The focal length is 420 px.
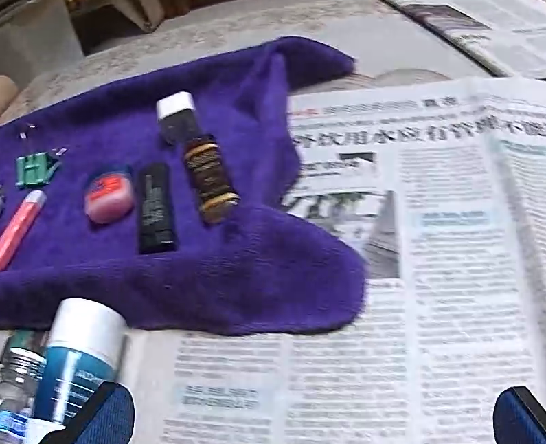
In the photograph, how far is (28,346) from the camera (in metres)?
0.217

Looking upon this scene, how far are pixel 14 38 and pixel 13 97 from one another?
0.930 meters

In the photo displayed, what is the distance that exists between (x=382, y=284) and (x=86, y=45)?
7.746 feet

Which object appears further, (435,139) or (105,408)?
(435,139)

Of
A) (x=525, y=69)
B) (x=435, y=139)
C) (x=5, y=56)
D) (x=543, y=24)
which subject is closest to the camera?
(x=435, y=139)

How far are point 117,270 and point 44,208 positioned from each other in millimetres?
160

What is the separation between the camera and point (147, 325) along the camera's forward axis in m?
0.202

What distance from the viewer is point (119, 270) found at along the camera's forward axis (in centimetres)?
18.7

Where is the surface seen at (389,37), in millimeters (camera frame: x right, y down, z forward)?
(107, -179, 367)

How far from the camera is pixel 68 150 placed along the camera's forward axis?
351 millimetres

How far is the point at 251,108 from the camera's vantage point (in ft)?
0.998

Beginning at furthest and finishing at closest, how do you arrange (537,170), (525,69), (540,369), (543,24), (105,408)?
(543,24)
(525,69)
(537,170)
(540,369)
(105,408)

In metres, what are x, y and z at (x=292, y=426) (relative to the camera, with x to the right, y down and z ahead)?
(0.007, 0.082, 0.156)

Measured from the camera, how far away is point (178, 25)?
73.95 inches

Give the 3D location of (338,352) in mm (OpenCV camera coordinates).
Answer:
(28, 56, 174)

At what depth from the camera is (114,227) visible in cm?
26.0

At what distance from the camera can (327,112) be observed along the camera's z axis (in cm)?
29.6

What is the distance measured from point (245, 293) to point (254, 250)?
2.0 cm

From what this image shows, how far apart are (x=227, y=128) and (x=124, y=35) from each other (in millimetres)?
2078

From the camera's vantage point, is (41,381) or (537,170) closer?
(41,381)

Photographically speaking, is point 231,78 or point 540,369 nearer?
point 540,369

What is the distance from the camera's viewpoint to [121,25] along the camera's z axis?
201.9 cm

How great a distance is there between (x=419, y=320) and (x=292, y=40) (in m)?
0.224
